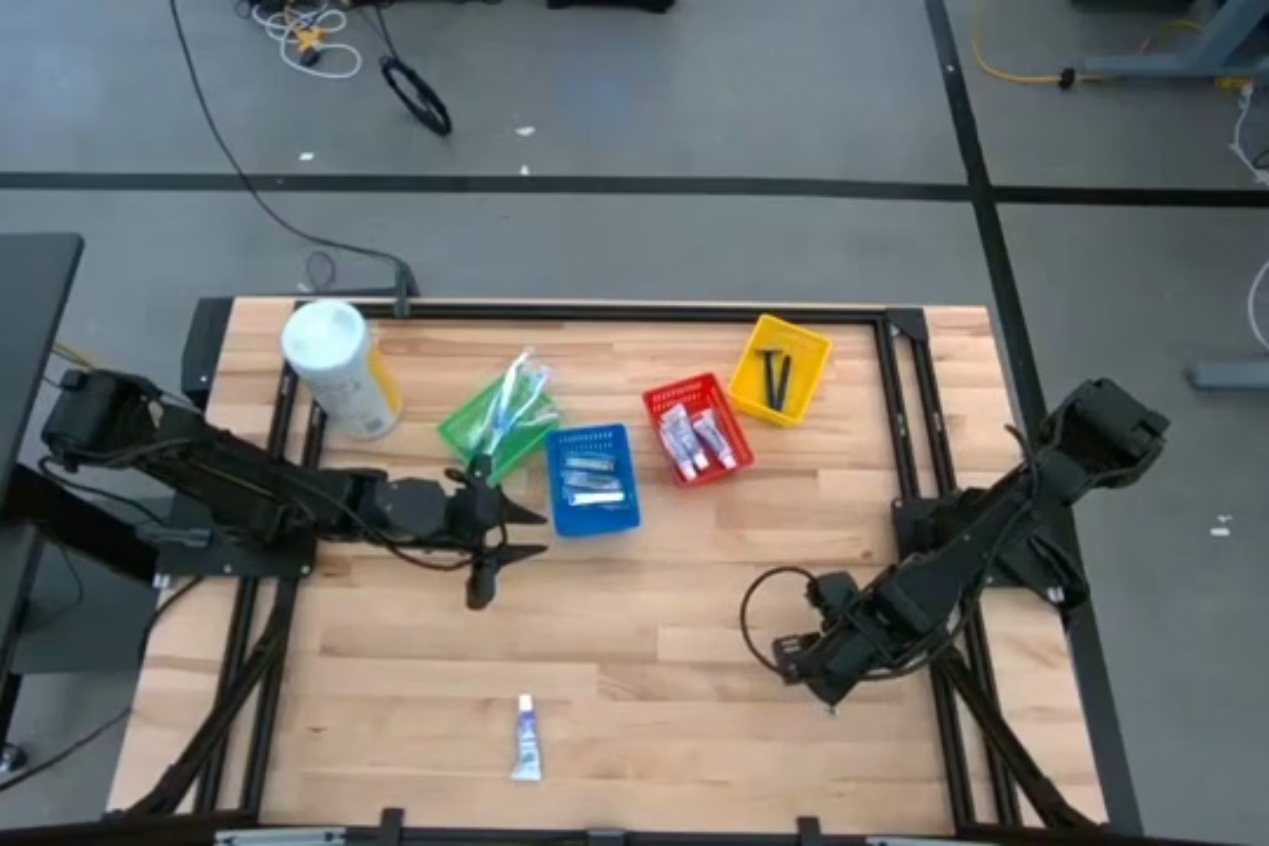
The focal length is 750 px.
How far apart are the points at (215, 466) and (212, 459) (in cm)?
0.7
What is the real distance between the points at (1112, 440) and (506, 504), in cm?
62.3
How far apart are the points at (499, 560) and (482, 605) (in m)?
0.053
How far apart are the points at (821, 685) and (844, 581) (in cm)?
16.6
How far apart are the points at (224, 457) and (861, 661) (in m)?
0.670
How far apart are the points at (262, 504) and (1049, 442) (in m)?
0.846
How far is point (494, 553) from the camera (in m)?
0.866
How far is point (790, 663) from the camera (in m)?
0.873
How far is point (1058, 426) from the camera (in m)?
0.677
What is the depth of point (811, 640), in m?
0.921
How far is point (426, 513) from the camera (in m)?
0.773
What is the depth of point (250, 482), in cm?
74.6
